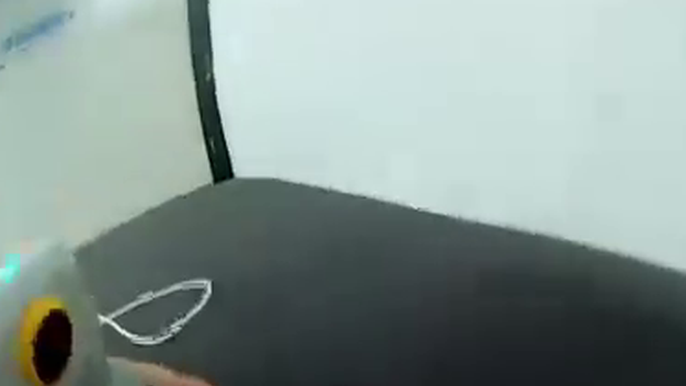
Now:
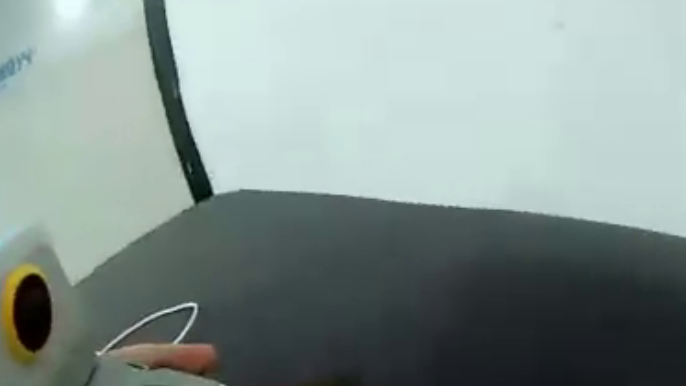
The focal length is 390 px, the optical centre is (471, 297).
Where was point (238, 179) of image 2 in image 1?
[260, 164]
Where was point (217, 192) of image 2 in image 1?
[238, 175]
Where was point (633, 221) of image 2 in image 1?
[641, 253]
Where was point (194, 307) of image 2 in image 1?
[207, 287]
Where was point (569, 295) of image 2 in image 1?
[572, 317]
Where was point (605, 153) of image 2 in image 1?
[622, 185]
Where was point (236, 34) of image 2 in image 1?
[274, 22]
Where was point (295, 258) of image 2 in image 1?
[309, 251]
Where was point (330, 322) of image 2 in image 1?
[340, 317]
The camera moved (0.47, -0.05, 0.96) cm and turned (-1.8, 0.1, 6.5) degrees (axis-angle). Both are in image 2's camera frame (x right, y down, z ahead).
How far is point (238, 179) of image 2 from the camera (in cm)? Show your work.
In image 1: (260, 164)
Lens distortion: too large to triangulate
Depth ≈ 61.5 cm
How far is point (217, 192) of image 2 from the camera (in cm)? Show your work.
In image 1: (238, 175)
Lens distortion: too large to triangulate
Depth ≈ 70.5 cm
